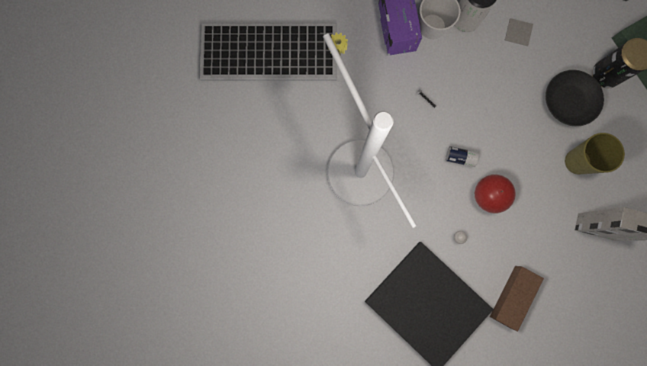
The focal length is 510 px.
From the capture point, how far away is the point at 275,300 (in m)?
1.059

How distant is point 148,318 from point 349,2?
812mm

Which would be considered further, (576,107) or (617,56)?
(576,107)

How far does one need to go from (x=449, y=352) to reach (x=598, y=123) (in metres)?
0.588

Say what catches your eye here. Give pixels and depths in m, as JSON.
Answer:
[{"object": "battery", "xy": [461, 156], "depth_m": 1.062}, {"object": "ball", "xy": [460, 237], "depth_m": 1.046}]

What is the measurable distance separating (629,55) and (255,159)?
2.565 ft

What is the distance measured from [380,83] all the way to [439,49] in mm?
152

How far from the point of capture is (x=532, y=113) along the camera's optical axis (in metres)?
1.106

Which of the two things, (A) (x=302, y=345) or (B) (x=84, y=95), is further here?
(B) (x=84, y=95)

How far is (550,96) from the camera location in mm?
1101

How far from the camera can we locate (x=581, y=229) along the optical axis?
1.046 m

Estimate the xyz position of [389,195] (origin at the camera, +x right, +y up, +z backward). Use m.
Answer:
(0.141, -0.027, -1.085)

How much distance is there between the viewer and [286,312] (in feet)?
3.464

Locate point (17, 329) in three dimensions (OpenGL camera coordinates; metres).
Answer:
(-0.637, -0.304, -1.055)

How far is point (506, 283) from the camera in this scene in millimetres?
1056

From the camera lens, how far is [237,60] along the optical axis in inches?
43.77

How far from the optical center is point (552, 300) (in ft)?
3.462
